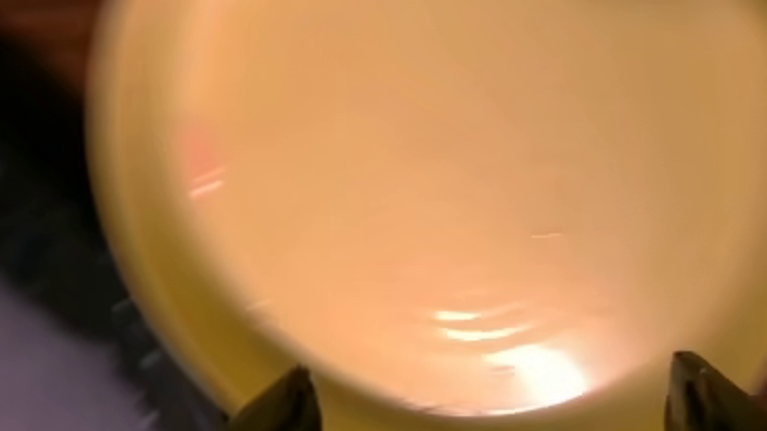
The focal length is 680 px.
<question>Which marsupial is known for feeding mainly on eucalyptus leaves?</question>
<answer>The koala</answer>
<question>Give the end-effector-frame move to the point at column 461, row 127, all three parts.</question>
<answer>0.4 centimetres to the left, 0.3 centimetres up and 10.2 centimetres forward</answer>
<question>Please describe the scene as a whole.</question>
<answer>A shiny, rounded surface in yellow and pale orange tones fills most of the view, with bright reflections near its lower part. Dark shapes and a greyish-purple area lie along the left side, and there is a reddish-brown patch in the upper left corner. The image is strongly blurred.</answer>
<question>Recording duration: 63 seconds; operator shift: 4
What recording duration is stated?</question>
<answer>63 seconds</answer>
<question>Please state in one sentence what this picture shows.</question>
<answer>The picture shows a blurred close-up of a glossy, rounded, yellow-orange object, with dark gripper tips at the bottom edge.</answer>
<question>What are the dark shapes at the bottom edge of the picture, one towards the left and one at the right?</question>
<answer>They appear to be the tips of the gripper's fingers.</answer>
